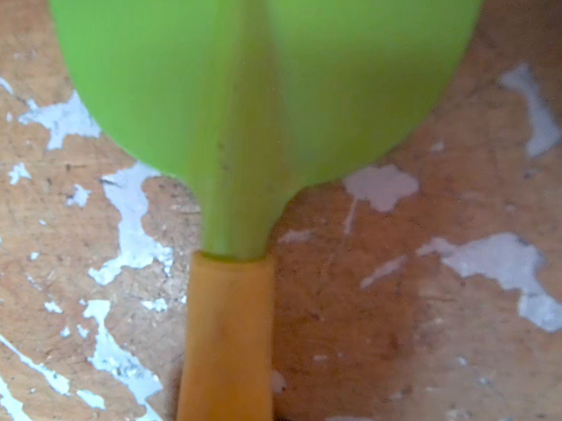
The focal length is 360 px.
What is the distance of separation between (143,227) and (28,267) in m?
0.04

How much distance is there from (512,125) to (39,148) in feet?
0.32

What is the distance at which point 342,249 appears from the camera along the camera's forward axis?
0.264 ft

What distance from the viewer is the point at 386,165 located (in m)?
0.08

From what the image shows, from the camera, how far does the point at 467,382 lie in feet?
0.28

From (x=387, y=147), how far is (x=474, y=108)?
1.6cm

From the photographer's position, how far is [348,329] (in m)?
0.09

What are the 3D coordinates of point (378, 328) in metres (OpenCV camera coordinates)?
(0.021, 0.025, 0.085)

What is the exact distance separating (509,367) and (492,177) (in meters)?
0.04

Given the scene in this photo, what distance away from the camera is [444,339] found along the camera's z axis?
8.4 centimetres

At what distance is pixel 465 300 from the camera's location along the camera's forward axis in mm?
82

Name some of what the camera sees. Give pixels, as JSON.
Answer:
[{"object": "green shovel", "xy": [251, 61]}]

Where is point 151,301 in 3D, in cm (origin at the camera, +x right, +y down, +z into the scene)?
(-3.4, 2.2, 8.8)

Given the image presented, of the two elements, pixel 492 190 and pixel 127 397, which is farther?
pixel 127 397

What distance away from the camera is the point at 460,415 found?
0.09 metres

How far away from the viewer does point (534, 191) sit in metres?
0.07
